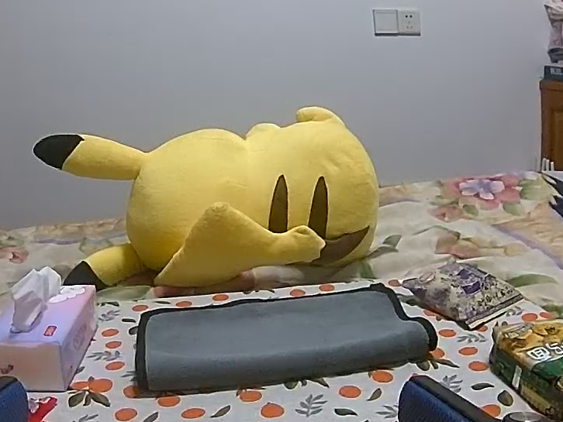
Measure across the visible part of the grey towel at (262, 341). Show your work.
Physical size ≈ 29.7 cm
Endpoints: (134, 356), (430, 322)
Size in the image = √((430 − 134)² + (356 − 322)²) = 298 px
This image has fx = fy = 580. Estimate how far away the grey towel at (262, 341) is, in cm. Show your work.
Depth = focal length × physical size ÷ size in the image = 580 × 29.7 ÷ 298 = 57.8 cm
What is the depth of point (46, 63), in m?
1.74
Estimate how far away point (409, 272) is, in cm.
81.0
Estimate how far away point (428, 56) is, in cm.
180.2
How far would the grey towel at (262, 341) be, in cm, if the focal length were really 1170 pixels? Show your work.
Depth = focal length × physical size ÷ size in the image = 1170 × 29.7 ÷ 298 = 116.6 cm
